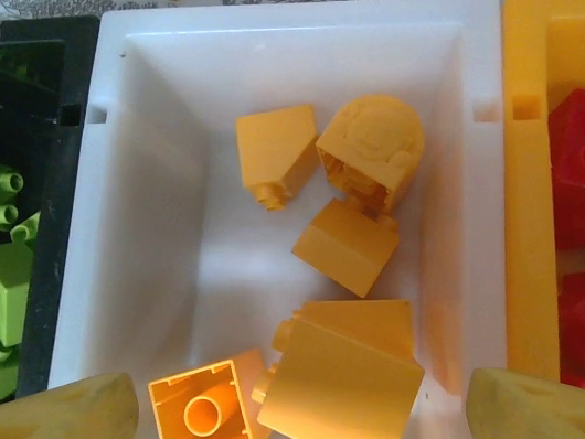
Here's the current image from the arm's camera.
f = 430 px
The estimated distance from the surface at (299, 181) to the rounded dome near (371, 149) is 0.047 m.
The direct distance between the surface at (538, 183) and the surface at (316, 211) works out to 0.101 m.
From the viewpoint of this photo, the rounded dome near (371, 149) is 0.146 m away.
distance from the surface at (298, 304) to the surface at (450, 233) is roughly 0.084 m
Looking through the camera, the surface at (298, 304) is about 0.188 m away.
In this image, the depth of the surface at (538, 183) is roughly 0.107 m.
